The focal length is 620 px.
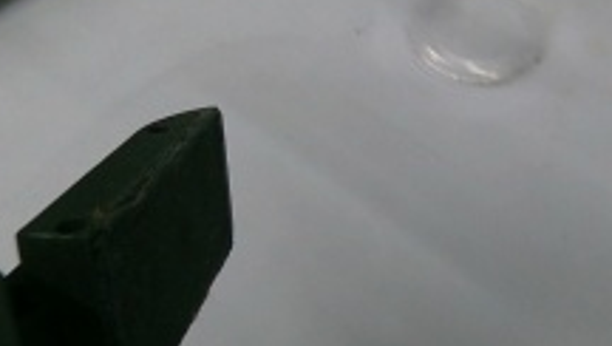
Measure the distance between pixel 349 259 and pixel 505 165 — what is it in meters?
0.054

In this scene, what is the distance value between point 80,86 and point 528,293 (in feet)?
0.507

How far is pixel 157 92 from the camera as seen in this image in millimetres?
209

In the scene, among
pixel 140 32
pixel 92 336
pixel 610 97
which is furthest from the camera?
pixel 140 32

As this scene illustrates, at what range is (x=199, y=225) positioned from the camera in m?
0.086

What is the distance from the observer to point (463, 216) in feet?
0.568

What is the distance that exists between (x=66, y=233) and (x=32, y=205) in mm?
137

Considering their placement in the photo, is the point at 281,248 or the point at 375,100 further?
the point at 375,100

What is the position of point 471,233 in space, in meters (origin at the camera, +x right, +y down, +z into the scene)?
(0.047, 0.017, 0.170)

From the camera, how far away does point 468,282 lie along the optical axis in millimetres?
164

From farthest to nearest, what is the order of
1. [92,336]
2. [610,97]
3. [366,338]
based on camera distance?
[610,97]
[366,338]
[92,336]

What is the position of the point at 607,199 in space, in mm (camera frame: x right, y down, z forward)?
(88, 8, 169)

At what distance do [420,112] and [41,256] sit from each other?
0.143 meters

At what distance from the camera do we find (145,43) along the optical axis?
0.221 metres

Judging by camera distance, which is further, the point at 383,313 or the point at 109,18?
the point at 109,18

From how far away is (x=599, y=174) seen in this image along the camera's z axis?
17.3 centimetres

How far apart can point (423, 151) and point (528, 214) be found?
0.036m

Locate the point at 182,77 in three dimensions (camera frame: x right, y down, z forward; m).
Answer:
(-0.039, -0.032, 0.211)

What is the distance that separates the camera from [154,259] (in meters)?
0.075

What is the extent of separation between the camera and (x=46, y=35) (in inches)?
8.96

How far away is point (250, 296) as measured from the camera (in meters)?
0.171

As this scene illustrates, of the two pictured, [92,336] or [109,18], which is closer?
[92,336]
